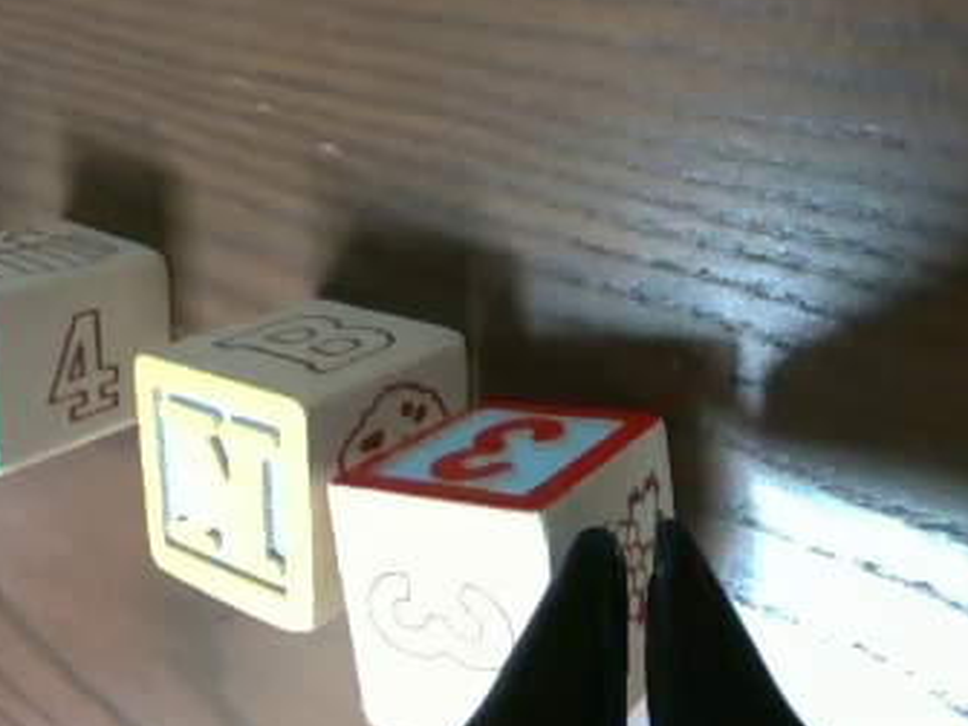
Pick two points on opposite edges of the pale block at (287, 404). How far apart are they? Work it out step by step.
Physical size ≈ 4.1 cm
Endpoints: (182, 577), (348, 306)
Size in the image = √((348 − 182)² + (577 − 306)²) = 318 px
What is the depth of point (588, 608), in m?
0.074
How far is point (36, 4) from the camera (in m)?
0.162
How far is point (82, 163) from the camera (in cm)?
16.4
